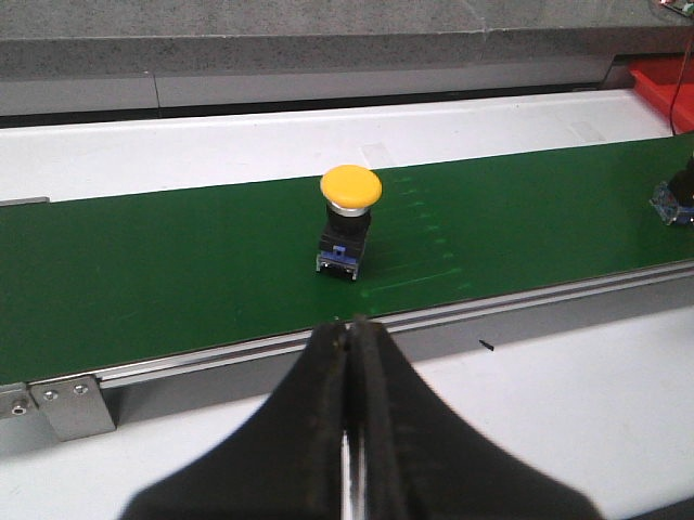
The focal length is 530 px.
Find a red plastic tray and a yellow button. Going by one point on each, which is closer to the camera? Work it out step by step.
Red plastic tray: at (656, 75), depth ≈ 75.0 cm
Yellow button: at (350, 186), depth ≈ 32.1 cm
Depths: 32.1 < 75.0
Answer: yellow button
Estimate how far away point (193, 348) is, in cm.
32.1
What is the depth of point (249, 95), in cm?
61.0
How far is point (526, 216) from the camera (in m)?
0.436
